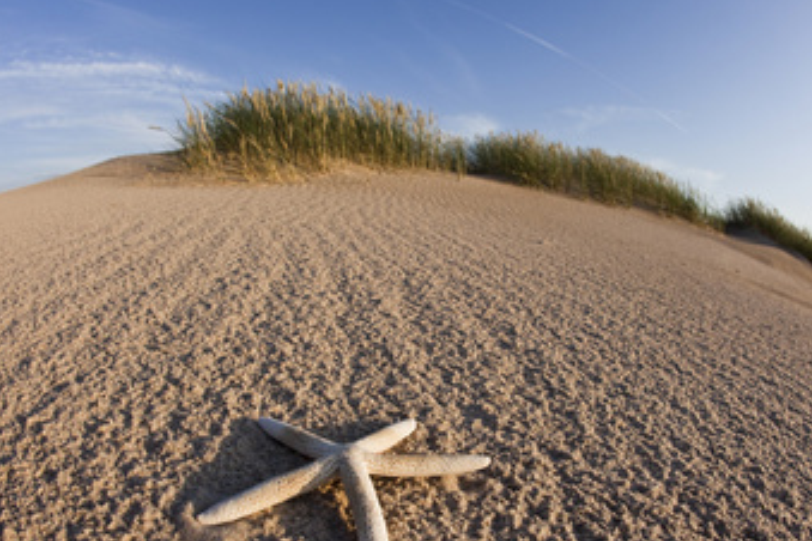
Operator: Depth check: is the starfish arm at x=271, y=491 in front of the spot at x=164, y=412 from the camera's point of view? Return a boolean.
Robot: True
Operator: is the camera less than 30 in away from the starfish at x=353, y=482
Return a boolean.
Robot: True
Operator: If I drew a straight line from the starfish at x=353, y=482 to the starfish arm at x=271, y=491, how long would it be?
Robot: ~1.4 in
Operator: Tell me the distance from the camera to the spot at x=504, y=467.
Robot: ~15.4 in
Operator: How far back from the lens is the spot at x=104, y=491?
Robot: ~14.2 in
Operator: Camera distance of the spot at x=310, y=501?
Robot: ~14.1 in
